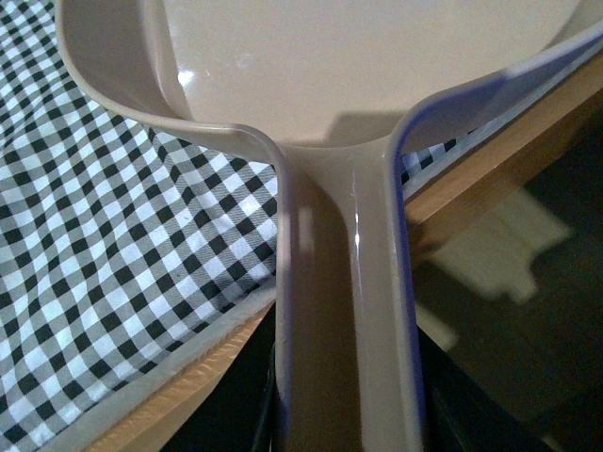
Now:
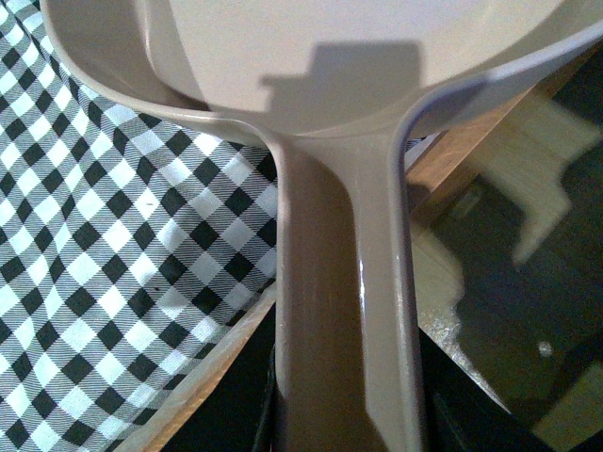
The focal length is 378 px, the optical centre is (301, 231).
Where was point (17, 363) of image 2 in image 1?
[69, 311]
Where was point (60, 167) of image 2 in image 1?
[127, 182]
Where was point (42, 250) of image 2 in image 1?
[103, 236]
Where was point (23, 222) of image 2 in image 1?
[93, 215]
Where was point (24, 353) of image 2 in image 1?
[76, 305]
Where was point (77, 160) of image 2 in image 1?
[141, 180]
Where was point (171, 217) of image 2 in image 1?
[199, 229]
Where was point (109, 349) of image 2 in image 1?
[136, 312]
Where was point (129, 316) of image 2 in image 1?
[155, 291]
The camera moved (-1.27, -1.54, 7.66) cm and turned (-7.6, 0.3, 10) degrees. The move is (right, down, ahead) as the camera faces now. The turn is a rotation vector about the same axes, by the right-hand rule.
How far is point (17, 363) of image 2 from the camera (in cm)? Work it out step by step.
Match in image 1: (69, 311)
Lens distortion: small
With the camera's turn undone = (69, 311) rotated by (7.6, -0.3, -10) degrees = (85, 298)
Disparity in x = 85 - 17 = 68 px
Pixels from centre = 85 - 301 = -216 px
Depth = (focal length * move right - pixels from centre * move ahead) / disparity = (378 * (-1.27) - (-216) * 7.66) / 68 = (-480.06 - (-1654.56)) / 68 = 1174.5 / 68 = 17.3 cm
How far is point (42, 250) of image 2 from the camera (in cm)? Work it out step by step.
Match in image 1: (103, 236)
Lens distortion: small
With the camera's turn undone = (103, 236) rotated by (7.6, -0.3, -10) degrees = (100, 221)
Disparity in x = 100 - 42 = 58 px
Pixels from centre = 100 - 301 = -201 px
Depth = (focal length * move right - pixels from centre * move ahead) / disparity = (378 * (-1.27) - (-201) * 7.66) / 58 = (-480.06 - (-1539.66)) / 58 = 1059.6 / 58 = 18.3 cm
